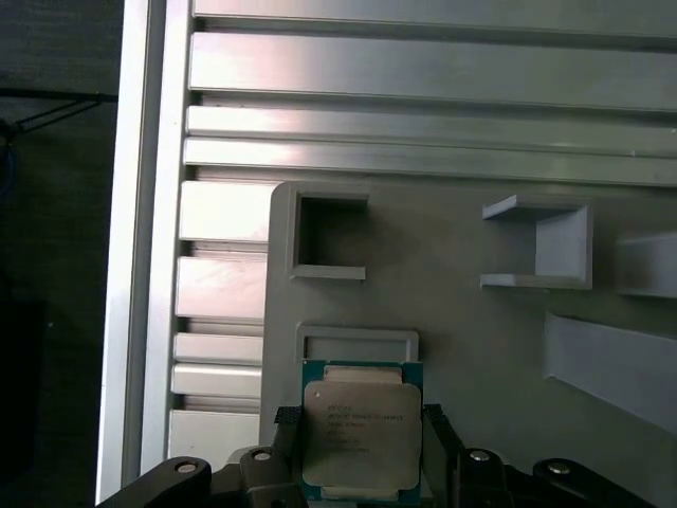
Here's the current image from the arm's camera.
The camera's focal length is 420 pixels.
How far does the grey fixture plate at <454, 316> lie from the point of view of this shot, in centimetres? Tell me briefly.

21.0 centimetres or so.

How far does the spot at pixel <142, 389> lie from the point of view of this shot, in centimetres? Tell me briefly.

22.0 centimetres or so.

How far does the spot at pixel <545, 372> lie from the point of view of this shot, in centimetres? Tell me briefly.

20.9 centimetres or so.

How far does the spot at pixel <312, 325> lie from the point of view of this shot, in centimetres? Tell me briefly.

20.5 centimetres or so.

How far does the spot at pixel <635, 235> lie from the point of view of this shot, in centimetres? Tell me briefly.

20.9 centimetres or so.

